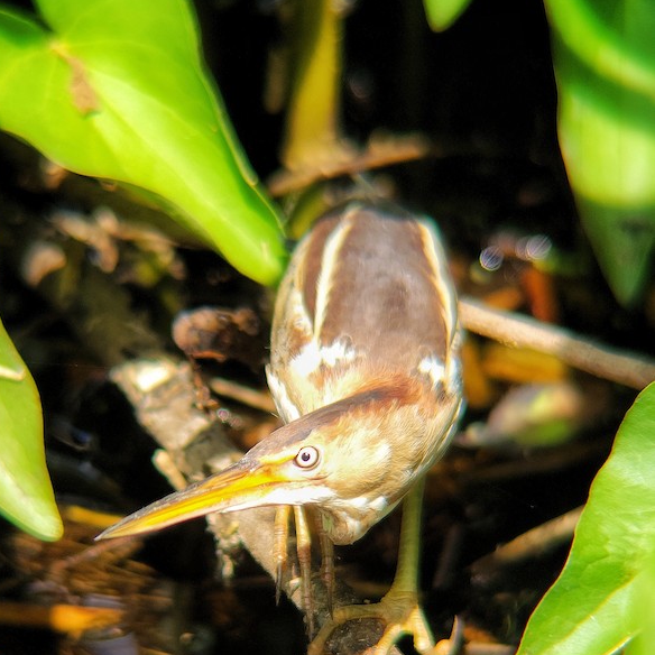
Input: distance from camera to the least bittern at (349,409)? [cm]
Output: 44.4 centimeters
Input: Report the point-to-point distance between the least bittern at (349,409) and the brown branch at (349,640). [cm]
Output: 5.4 centimeters
